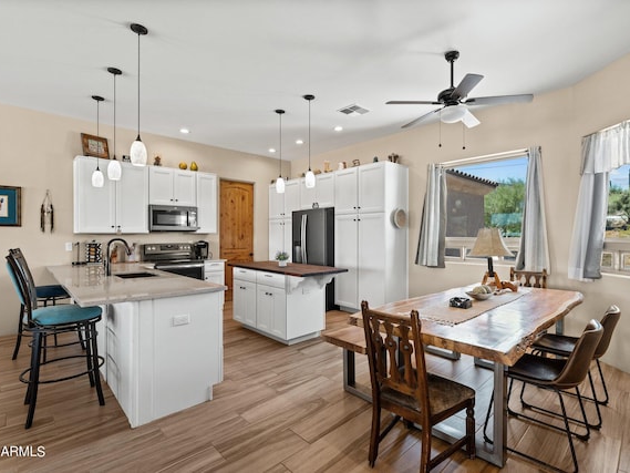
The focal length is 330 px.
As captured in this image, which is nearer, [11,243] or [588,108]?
[588,108]

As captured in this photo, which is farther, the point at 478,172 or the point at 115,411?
the point at 478,172

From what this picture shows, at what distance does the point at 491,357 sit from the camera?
5.11 feet

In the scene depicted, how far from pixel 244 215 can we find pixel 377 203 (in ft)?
9.42

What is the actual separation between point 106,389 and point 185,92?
3097mm

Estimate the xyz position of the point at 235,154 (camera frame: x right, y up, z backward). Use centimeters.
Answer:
(-153, 158, -634)

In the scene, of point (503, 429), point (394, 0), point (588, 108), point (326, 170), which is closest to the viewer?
point (503, 429)

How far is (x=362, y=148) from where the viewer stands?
582 cm

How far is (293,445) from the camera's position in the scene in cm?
201

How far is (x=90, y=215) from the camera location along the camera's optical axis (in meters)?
4.49

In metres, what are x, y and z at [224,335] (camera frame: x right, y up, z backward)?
(-1.15, -1.26, -4.19)

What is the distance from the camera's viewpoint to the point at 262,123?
480cm

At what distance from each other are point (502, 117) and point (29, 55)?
16.6 feet

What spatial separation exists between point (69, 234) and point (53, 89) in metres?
1.91

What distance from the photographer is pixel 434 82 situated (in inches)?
136

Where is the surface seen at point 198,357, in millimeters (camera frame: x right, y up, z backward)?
(-880, -915, -2499)

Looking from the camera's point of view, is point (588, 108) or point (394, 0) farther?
point (588, 108)

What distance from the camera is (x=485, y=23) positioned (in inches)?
97.5

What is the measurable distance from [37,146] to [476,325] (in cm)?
547

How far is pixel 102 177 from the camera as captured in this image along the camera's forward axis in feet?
13.4

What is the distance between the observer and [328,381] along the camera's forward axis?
9.40ft

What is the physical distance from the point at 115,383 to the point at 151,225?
290 cm

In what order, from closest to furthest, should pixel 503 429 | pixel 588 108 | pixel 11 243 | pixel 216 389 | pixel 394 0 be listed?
pixel 503 429
pixel 394 0
pixel 216 389
pixel 588 108
pixel 11 243
